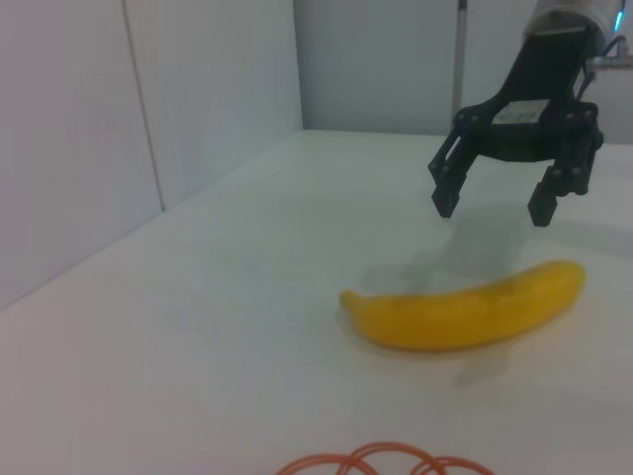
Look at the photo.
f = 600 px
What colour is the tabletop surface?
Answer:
White
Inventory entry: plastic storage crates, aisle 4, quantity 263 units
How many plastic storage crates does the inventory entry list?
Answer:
The entry lists 263 units of plastic storage crates.
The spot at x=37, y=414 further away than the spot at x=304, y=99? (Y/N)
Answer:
N
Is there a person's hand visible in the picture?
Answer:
No, there isn't.
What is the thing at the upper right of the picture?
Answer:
It is a black robotic gripper with two fingers.
